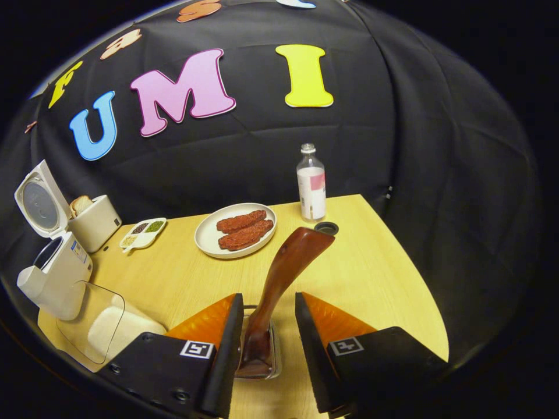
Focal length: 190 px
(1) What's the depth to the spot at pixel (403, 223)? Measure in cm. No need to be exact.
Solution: 63 cm.
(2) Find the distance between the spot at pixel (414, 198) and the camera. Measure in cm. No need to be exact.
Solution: 56 cm.
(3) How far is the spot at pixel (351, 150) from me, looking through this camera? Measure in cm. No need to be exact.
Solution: 58 cm.
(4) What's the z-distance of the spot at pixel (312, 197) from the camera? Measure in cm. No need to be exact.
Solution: 38 cm.
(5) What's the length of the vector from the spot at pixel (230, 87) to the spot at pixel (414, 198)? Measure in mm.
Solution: 761 mm.
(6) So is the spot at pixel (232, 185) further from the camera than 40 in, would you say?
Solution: No.
